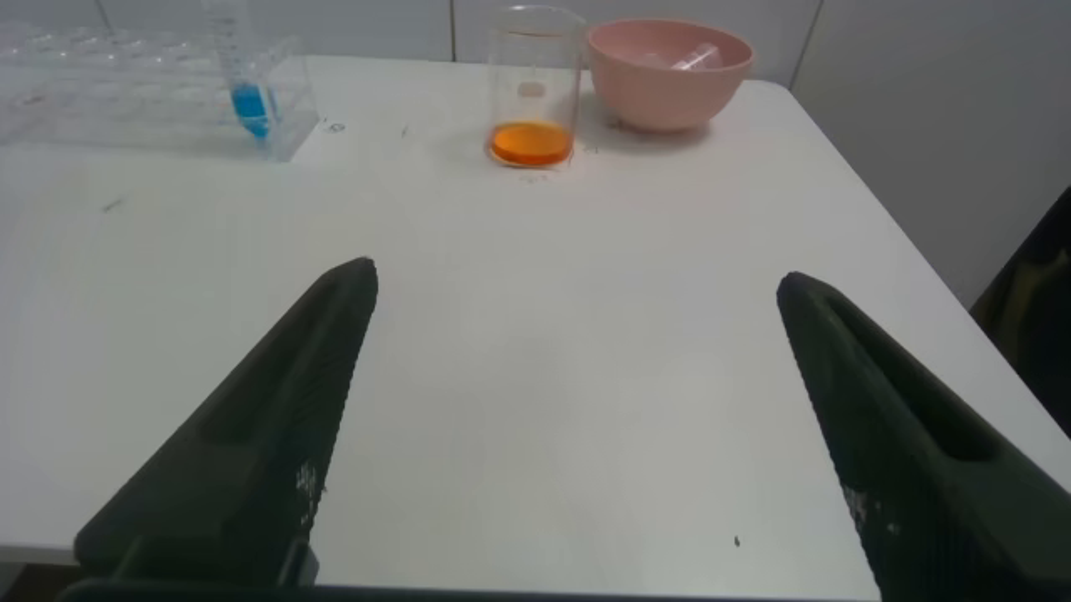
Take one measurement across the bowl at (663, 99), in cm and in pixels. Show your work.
Actual size ≈ 12.7 cm
Opposite edges: (593, 76), (745, 76)
Size in pixels = 745 - 593 = 152 px
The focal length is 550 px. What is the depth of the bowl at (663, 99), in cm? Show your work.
Depth = focal length * actual size / size in pixels = 550 * 12.7 / 152 = 46.0 cm
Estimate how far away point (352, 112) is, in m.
0.521
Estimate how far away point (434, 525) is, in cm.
22.1
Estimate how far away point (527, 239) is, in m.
0.375
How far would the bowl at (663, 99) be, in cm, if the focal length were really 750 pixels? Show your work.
Depth = focal length * actual size / size in pixels = 750 * 12.7 / 152 = 62.7 cm
